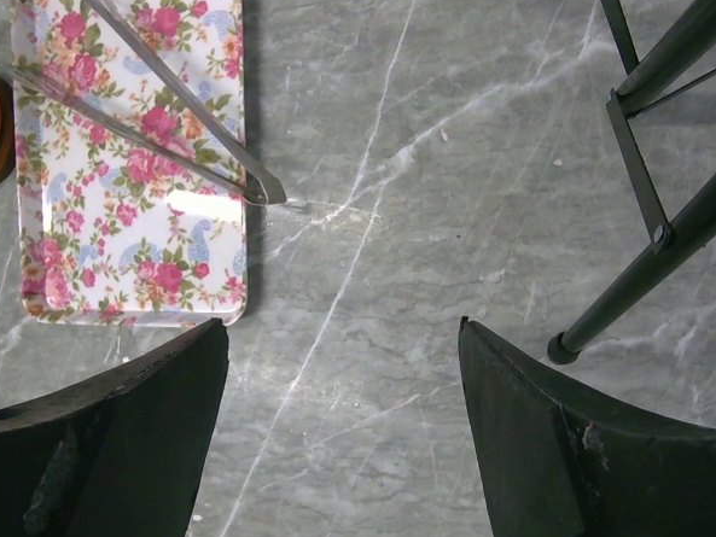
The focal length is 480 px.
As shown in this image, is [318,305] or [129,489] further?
[318,305]

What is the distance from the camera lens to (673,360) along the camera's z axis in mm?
296

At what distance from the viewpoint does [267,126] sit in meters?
0.360

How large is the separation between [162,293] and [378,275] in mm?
179

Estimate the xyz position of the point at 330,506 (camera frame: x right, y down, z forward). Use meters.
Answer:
(-0.021, 0.180, 0.357)

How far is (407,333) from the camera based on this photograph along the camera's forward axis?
33.8cm

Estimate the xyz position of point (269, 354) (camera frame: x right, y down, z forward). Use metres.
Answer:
(-0.068, 0.066, 0.365)

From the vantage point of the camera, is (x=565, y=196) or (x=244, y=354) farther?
(x=244, y=354)

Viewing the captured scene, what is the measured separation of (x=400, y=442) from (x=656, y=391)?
172 mm

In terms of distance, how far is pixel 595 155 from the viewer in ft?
0.998

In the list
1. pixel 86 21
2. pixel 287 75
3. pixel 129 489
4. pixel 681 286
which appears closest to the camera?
pixel 129 489

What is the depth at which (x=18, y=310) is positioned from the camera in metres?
0.426

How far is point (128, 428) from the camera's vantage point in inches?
3.40

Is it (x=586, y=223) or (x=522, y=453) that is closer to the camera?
(x=522, y=453)

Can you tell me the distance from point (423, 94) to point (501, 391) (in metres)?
0.271

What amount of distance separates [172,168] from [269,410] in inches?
8.13

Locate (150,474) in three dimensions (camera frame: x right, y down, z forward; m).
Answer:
(-0.042, 0.042, 0.095)

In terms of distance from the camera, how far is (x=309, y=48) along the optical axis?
0.350 meters

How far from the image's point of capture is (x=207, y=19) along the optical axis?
36.6 cm

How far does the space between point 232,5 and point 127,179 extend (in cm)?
16.0

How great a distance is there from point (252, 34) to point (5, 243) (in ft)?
0.963

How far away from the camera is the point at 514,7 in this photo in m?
0.313

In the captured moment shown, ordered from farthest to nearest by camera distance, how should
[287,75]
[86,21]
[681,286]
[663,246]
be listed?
1. [86,21]
2. [287,75]
3. [681,286]
4. [663,246]
